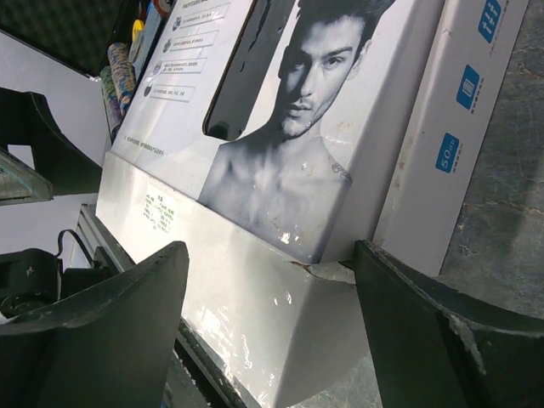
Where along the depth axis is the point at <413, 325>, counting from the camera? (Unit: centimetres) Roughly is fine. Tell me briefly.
Close to 9 centimetres.

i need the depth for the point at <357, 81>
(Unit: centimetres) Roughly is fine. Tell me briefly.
Depth: 14 centimetres.

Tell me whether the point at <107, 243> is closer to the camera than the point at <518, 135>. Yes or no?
no

